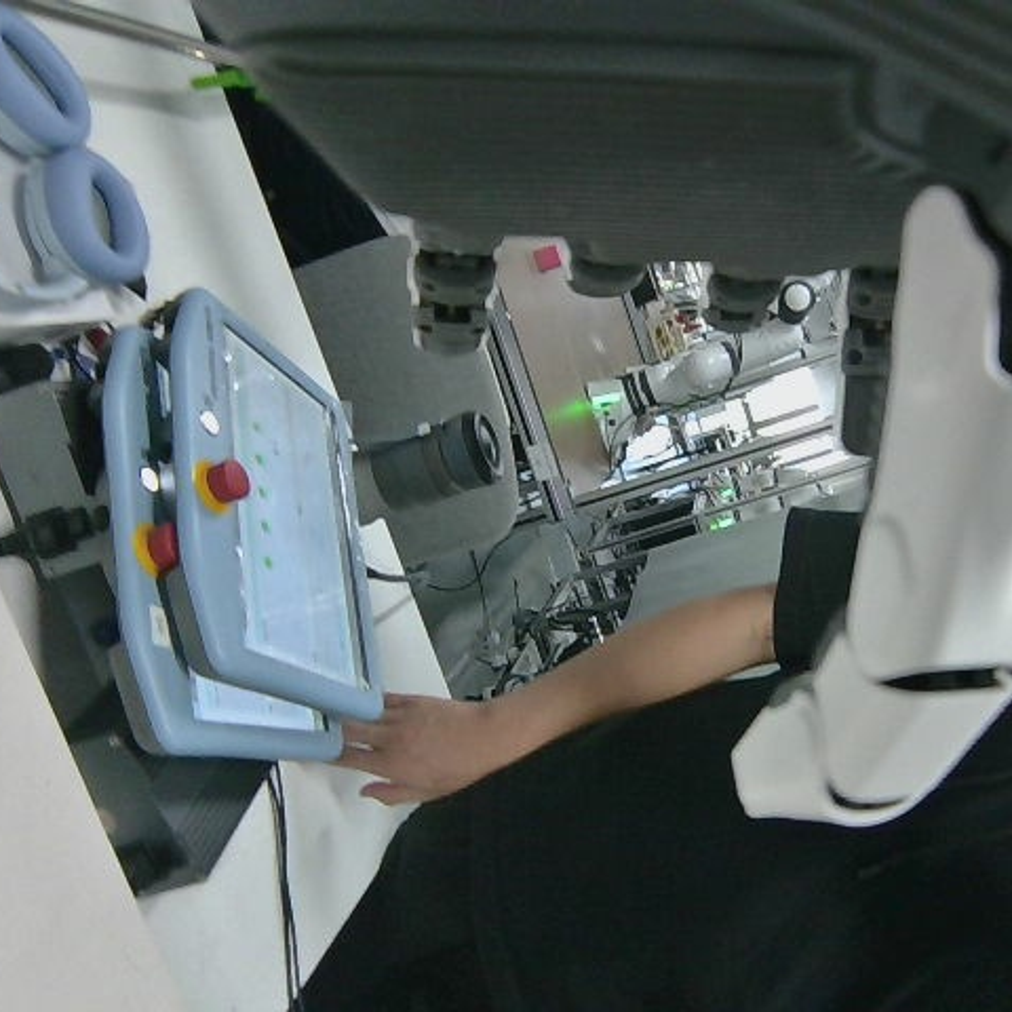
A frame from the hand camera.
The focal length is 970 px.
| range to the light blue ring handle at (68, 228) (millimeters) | 616 |
